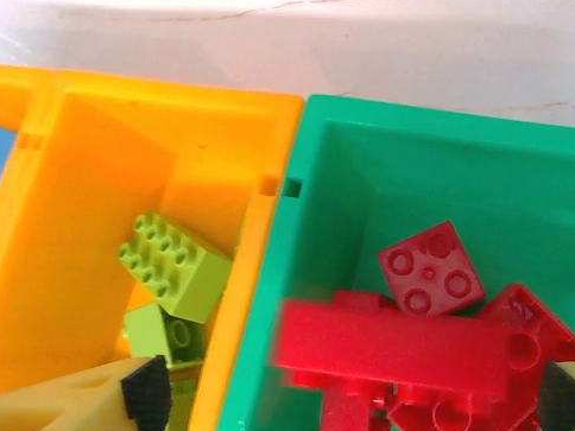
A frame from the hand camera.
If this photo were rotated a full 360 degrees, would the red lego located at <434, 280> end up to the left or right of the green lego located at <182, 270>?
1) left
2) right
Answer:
2
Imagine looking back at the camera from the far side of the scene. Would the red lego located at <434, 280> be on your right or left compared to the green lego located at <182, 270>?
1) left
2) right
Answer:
1
